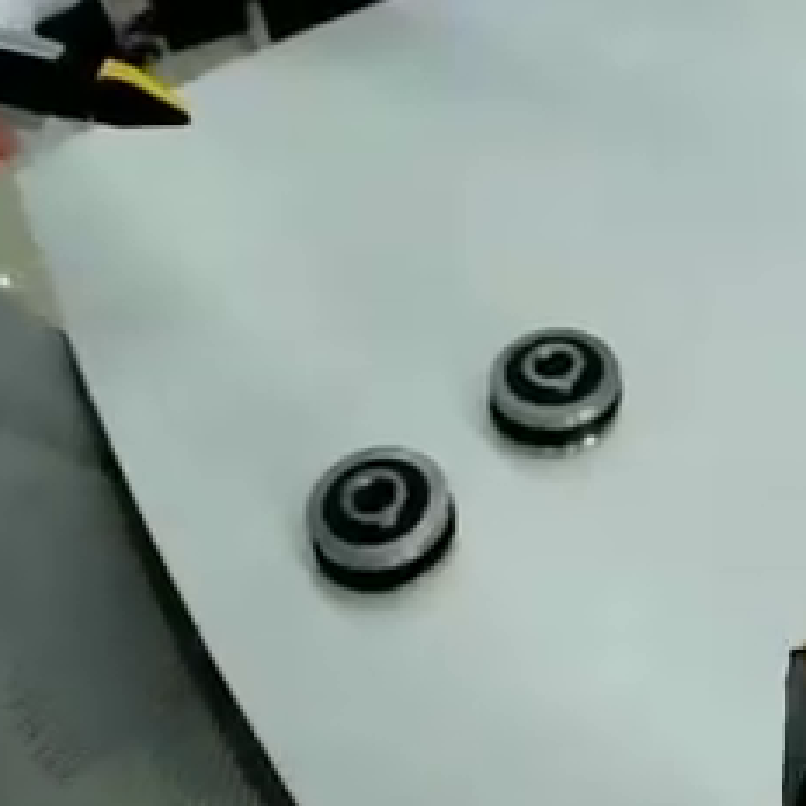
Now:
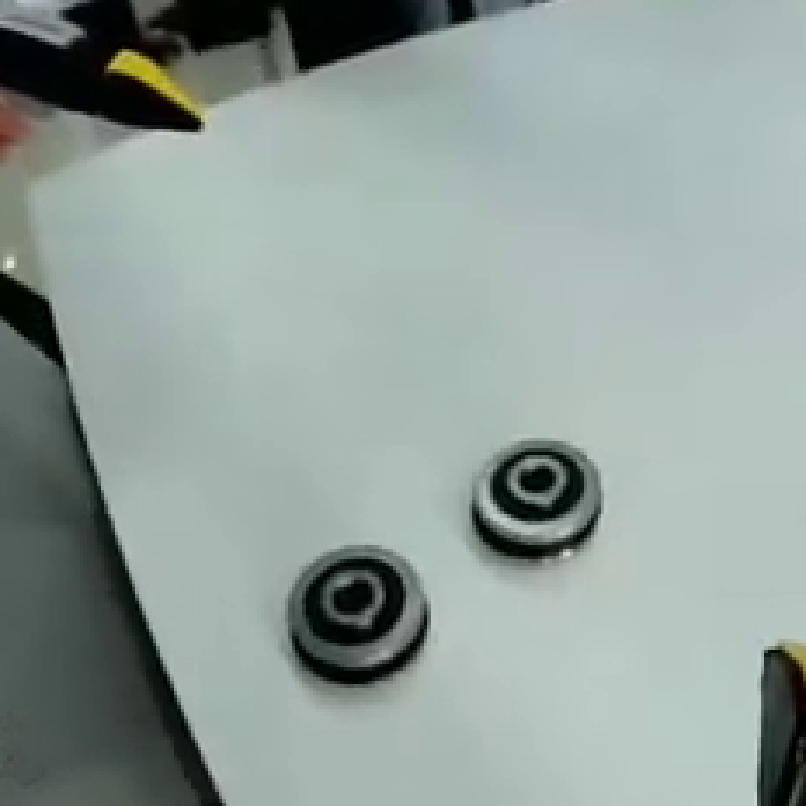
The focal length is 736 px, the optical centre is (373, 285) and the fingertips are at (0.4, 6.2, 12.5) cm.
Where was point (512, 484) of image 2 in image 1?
[528, 371]
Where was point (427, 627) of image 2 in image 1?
[453, 522]
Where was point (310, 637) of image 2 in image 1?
[332, 541]
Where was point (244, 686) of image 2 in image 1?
[265, 603]
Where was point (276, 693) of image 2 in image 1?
[299, 606]
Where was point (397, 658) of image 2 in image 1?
[424, 557]
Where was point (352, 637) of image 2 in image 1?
[376, 537]
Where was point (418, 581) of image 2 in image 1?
[441, 477]
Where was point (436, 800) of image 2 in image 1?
[478, 707]
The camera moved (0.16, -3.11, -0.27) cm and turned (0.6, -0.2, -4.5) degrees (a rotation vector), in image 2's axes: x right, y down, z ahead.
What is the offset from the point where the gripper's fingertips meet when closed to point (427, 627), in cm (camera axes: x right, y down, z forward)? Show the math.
Match in image 1: (453, 522)
Lens distortion: too large to triangulate
Estimated depth ~ 20.6 cm
Right of the camera ~ 1.6 cm
Down from the camera ~ 10.4 cm
Offset = (right, down, depth) - fingertips = (1.6, 10.4, 20.6) - (0.4, 6.2, 12.5) = (1.2, 4.2, 8.1) cm
Between the fingers? no
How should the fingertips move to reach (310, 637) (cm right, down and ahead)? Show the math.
Match in image 1: (332, 541)
Lens distortion: too large to triangulate
Estimated depth ~ 20.0 cm
Right of the camera ~ -1.8 cm
Down from the camera ~ 10.4 cm
Offset = (right, down, depth) - fingertips = (-1.8, 10.4, 20.0) - (0.4, 6.2, 12.5) = (-2.2, 4.2, 7.5) cm
Between the fingers? no
